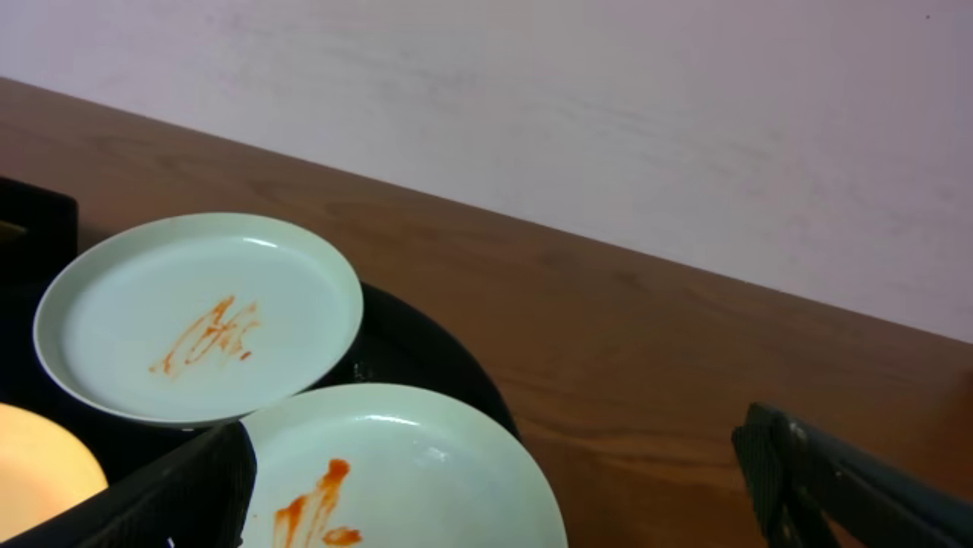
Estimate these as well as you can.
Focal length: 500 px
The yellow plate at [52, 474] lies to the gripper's left.
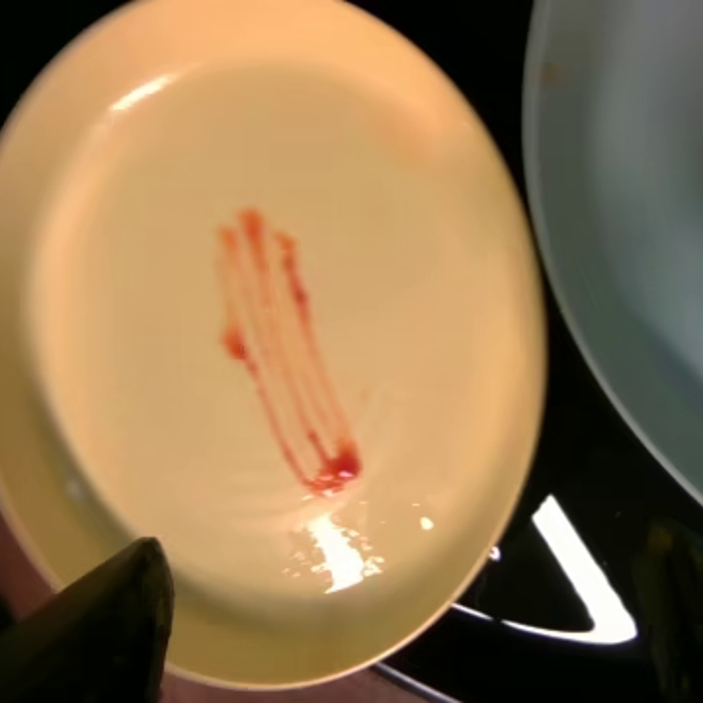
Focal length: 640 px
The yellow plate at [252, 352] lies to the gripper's left.
